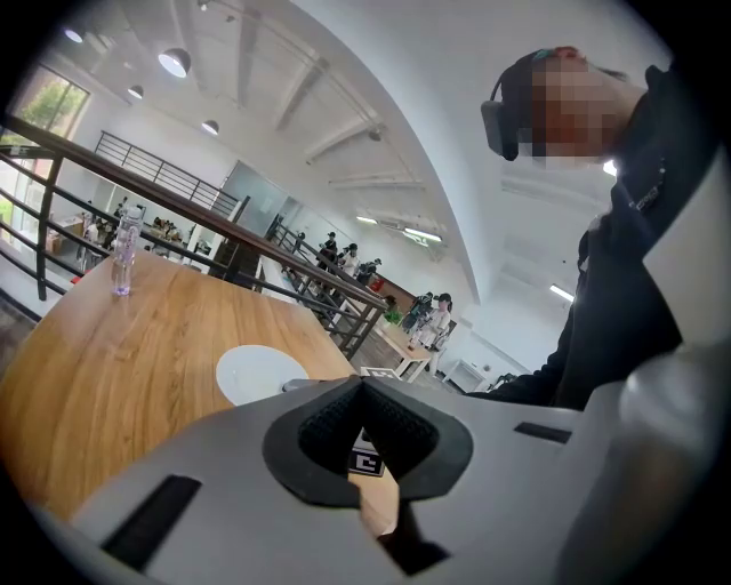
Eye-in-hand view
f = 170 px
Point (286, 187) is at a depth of 16 feet.
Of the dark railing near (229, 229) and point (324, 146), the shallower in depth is the dark railing near (229, 229).
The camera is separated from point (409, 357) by 5 feet.
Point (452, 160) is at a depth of 4 feet.
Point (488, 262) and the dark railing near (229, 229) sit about 11 feet from each other.
